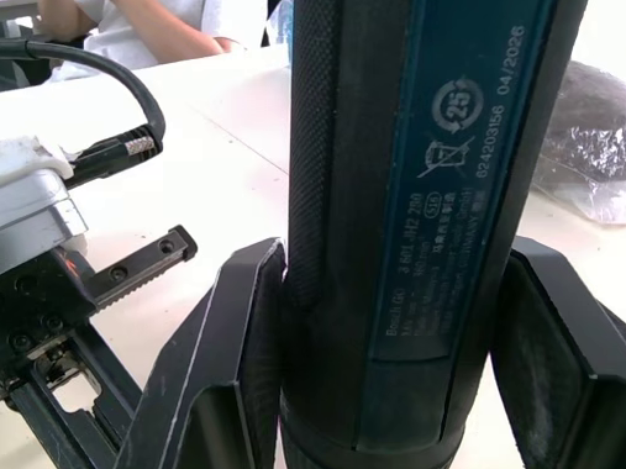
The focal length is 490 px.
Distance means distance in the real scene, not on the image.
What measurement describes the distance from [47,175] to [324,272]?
0.253ft

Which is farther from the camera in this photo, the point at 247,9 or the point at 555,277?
the point at 247,9

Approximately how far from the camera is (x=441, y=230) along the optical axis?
0.062 meters

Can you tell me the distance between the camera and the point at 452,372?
0.076 metres

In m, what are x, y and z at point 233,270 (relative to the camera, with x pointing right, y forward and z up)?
(-0.012, 0.076, -0.006)

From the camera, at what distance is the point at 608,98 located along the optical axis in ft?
1.197

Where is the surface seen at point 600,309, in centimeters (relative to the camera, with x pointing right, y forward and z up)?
(3.9, 6.4, -1.0)

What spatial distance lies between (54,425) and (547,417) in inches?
5.09

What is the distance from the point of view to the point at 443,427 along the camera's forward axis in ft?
0.269

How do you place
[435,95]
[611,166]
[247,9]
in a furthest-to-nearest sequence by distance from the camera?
[247,9] > [611,166] > [435,95]

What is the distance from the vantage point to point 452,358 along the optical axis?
0.243 feet

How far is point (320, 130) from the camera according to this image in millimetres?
61

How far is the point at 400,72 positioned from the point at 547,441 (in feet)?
0.171

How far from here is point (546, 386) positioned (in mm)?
64

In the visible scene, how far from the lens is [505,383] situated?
0.077 m

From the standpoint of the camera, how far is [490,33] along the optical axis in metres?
0.054

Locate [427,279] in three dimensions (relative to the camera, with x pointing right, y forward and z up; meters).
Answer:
(0.016, 0.065, -0.006)

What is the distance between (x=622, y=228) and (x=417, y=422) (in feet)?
1.168

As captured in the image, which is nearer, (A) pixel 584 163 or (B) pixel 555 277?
(B) pixel 555 277

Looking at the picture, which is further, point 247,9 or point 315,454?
point 247,9

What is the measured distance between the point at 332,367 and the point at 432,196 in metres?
0.032

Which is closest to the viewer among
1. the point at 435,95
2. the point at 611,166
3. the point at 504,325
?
the point at 435,95

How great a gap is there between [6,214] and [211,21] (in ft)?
2.859
